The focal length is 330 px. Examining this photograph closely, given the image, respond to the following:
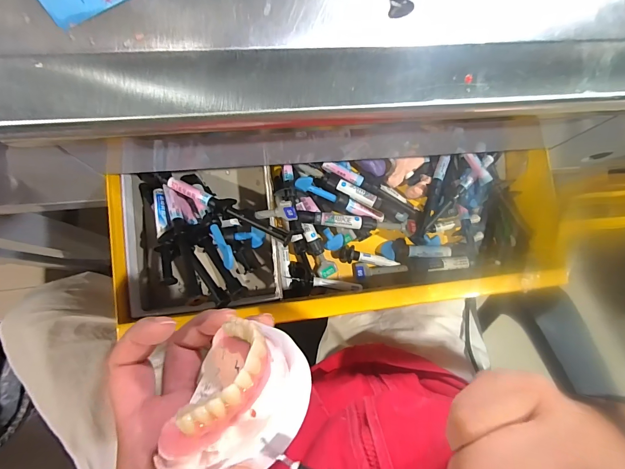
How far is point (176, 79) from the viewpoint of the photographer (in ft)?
0.542

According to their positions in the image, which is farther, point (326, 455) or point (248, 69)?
point (326, 455)

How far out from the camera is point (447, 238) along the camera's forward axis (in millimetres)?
367

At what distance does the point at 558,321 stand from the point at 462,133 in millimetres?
233

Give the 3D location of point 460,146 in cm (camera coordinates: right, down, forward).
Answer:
(15.4, -9.2, 34.8)

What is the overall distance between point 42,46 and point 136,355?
156mm

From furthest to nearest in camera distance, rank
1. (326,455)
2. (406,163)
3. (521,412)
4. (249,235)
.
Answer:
(406,163) > (249,235) > (326,455) > (521,412)

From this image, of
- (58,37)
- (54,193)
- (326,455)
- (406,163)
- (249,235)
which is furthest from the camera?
(54,193)

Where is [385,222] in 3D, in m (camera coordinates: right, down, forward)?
(0.074, -0.012, 0.342)

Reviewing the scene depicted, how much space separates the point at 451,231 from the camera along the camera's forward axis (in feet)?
1.203

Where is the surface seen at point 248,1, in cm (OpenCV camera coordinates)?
(-3.3, -11.9, 17.1)

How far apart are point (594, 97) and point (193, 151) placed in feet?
0.970

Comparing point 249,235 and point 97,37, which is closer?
point 97,37

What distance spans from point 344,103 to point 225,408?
0.154 metres

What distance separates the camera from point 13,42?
0.157m

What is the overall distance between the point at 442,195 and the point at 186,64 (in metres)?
0.278

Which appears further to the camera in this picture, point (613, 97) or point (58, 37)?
point (613, 97)

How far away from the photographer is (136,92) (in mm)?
164

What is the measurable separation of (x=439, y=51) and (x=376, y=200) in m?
0.159

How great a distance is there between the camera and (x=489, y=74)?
7.32 inches

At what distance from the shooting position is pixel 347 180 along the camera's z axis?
12.94 inches

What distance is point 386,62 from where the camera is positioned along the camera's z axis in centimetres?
17.7

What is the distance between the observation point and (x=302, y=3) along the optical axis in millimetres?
176
